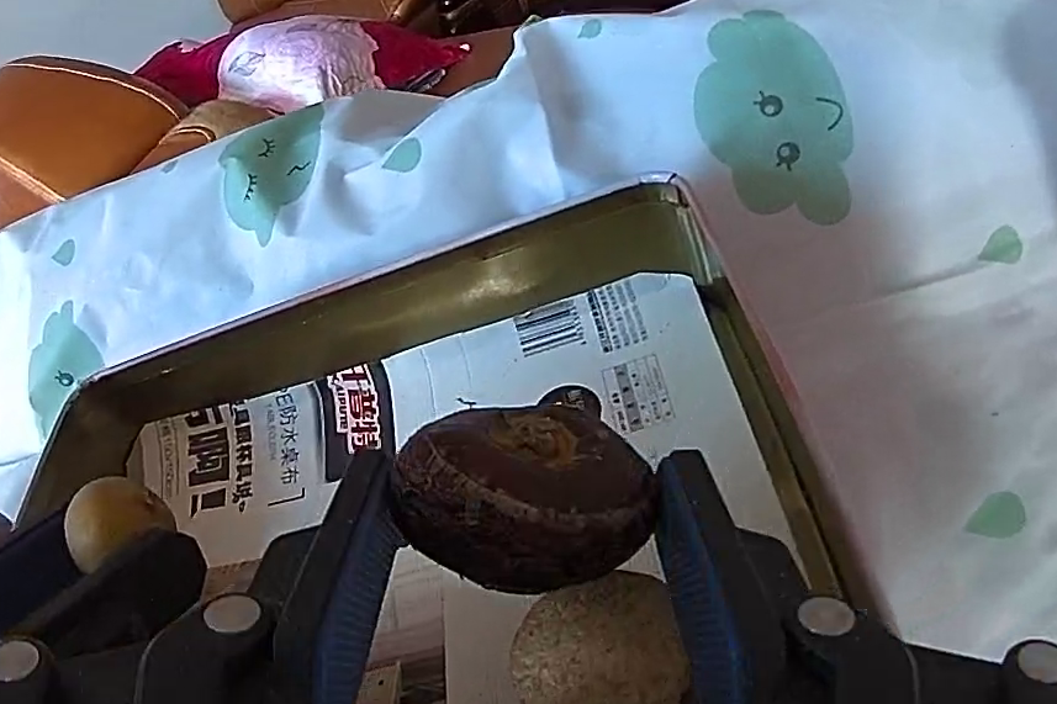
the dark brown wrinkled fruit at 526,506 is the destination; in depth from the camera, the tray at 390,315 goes closer
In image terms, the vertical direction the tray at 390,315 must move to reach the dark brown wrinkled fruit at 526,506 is down.
